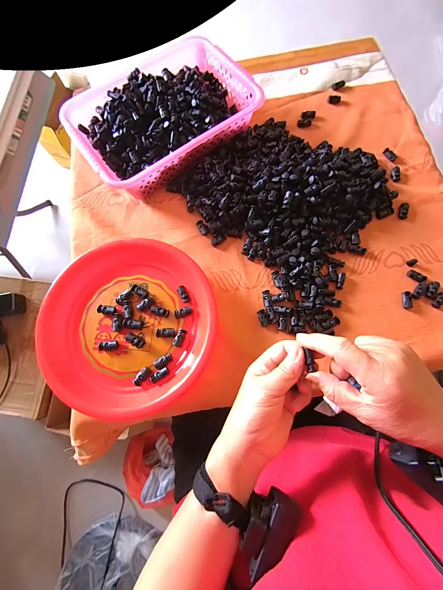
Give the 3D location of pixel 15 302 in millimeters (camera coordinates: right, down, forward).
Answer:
(-581, 23, 698)

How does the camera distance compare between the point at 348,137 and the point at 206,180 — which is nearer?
the point at 206,180

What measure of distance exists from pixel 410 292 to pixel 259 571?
40.4 centimetres

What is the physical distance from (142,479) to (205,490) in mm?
662

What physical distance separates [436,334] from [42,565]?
1.388 metres

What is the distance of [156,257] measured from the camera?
0.397 metres

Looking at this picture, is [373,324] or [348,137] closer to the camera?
[373,324]

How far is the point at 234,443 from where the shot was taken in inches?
9.69

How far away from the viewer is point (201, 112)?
42.2cm

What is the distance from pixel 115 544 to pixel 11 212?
94.9 cm

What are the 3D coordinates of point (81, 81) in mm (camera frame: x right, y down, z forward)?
(-553, -845, 976)

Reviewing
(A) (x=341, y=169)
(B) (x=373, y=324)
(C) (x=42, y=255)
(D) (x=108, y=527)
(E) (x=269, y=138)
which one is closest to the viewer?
(B) (x=373, y=324)

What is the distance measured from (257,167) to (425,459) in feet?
1.478

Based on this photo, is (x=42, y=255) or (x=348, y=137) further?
(x=42, y=255)

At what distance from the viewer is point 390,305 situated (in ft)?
1.282

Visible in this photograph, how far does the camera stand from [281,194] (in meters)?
0.403

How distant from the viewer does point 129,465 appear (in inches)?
29.39

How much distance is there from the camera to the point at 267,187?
403 mm

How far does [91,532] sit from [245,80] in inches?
46.36

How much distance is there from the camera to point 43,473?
945 millimetres

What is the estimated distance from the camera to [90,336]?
378 millimetres

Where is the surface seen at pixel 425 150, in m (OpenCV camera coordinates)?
(0.380, -0.269, 0.460)

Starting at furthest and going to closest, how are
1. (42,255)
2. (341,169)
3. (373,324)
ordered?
1. (42,255)
2. (341,169)
3. (373,324)
